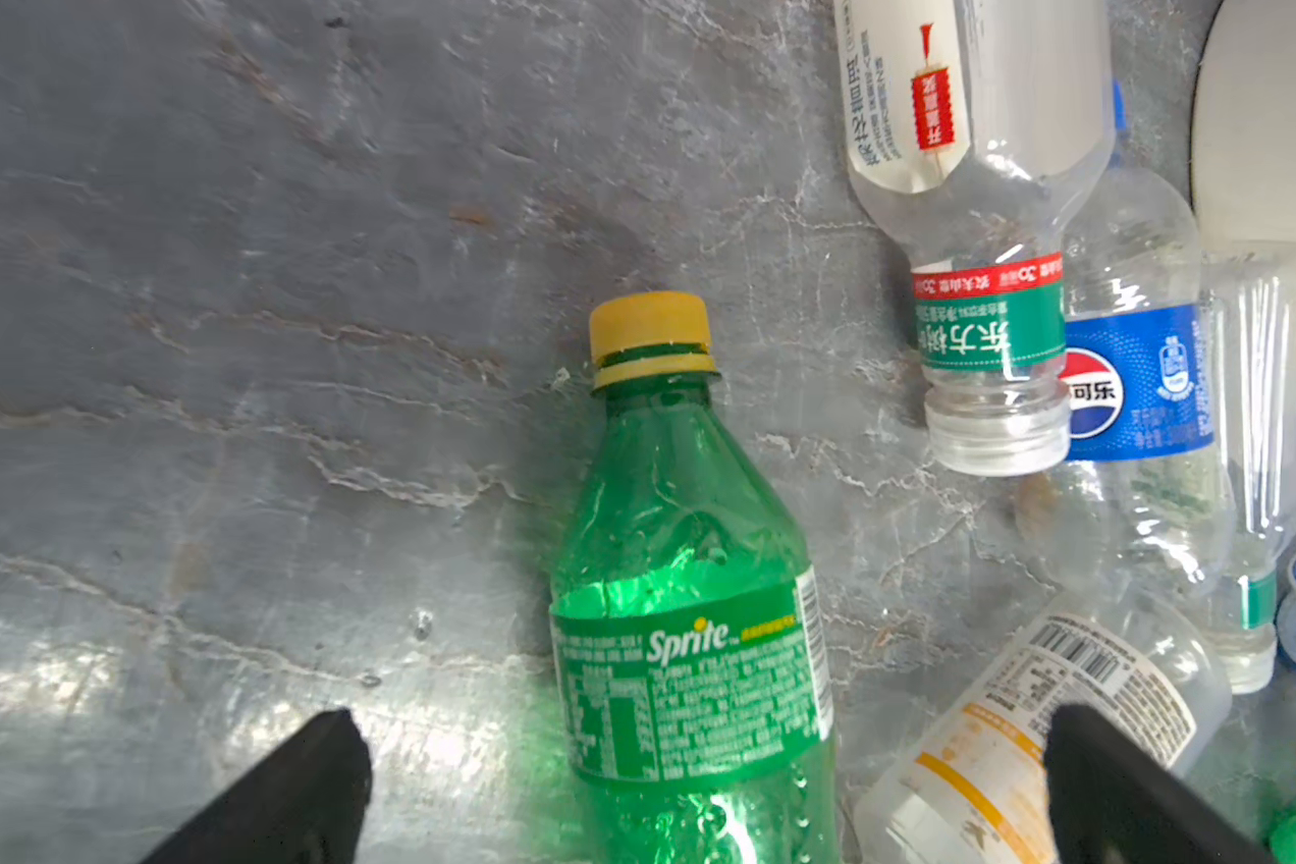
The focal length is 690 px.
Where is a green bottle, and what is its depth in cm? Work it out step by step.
Position in the image: (688, 606)
Edge pixels: (557, 659), (820, 631)
Size in pixels = √((820 − 557)² + (659 − 631)²) = 264 px
Actual size ≈ 5.6 cm
Depth = focal length × actual size ÷ size in pixels = 690 × 5.6 ÷ 264 = 14.6 cm
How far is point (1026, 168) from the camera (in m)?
0.176
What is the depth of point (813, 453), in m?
0.217
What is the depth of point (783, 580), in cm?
14.6
